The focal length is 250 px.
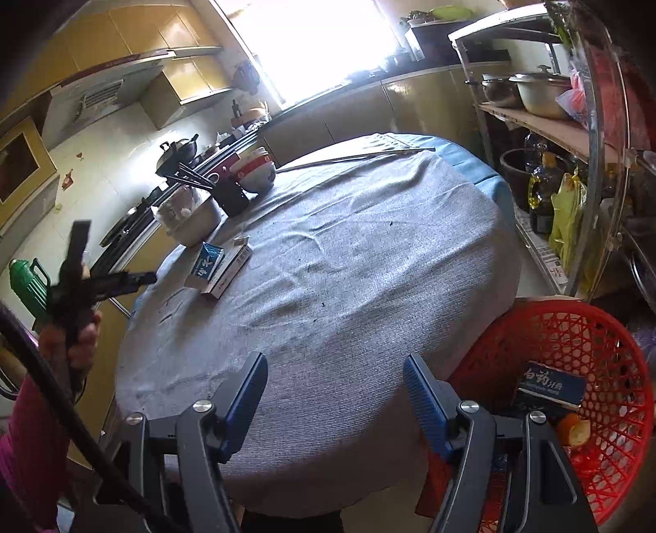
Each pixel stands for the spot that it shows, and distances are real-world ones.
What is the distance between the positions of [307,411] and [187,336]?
247mm

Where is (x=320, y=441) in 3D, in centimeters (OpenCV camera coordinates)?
(-0.8, 10.7, 15.4)

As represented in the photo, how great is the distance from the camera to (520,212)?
713 mm

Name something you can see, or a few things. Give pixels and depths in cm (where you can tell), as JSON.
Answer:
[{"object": "dark box", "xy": [552, 383]}, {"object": "red plastic mesh basket", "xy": [607, 340]}, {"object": "round table", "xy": [349, 263], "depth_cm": 27.2}]

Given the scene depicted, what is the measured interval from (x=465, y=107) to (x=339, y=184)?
131.5cm

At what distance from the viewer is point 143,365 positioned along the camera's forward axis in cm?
33.9

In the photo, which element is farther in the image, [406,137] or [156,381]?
[406,137]

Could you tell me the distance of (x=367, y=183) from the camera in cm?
39.0

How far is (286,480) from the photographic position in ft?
0.476

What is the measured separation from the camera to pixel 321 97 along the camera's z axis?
1220 millimetres

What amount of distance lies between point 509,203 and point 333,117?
1438 millimetres

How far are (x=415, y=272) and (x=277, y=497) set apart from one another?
0.228 metres

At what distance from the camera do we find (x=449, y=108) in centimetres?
107.7

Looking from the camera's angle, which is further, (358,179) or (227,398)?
(358,179)

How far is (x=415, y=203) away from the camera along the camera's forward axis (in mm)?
294

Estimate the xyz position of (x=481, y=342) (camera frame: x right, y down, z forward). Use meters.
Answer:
(0.133, 0.048, 0.191)

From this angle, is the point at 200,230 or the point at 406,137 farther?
the point at 200,230

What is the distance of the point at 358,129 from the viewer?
132.6 centimetres
